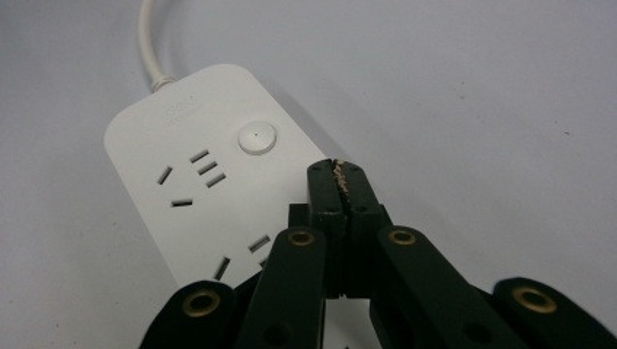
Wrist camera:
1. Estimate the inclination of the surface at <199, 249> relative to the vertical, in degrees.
89
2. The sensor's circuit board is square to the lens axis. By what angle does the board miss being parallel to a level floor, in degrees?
27
